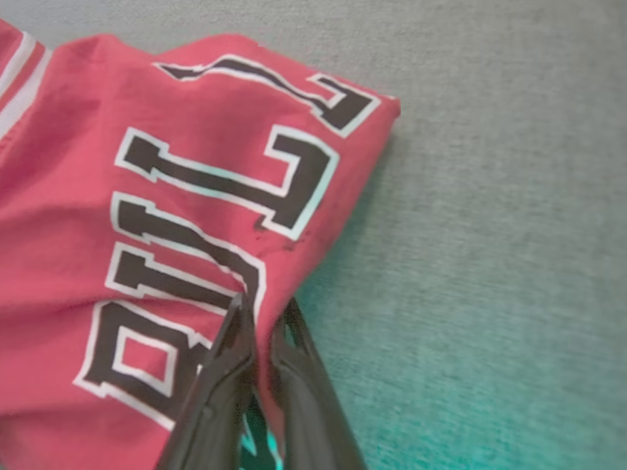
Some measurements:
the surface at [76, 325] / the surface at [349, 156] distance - 8.8 centimetres
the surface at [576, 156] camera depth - 12.3 centimetres
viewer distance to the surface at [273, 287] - 8.6 centimetres
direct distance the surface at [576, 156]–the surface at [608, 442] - 8.0 centimetres
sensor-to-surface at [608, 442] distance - 8.5 centimetres
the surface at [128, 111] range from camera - 10.1 centimetres
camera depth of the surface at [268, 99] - 10.1 centimetres
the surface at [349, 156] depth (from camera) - 10.3 centimetres
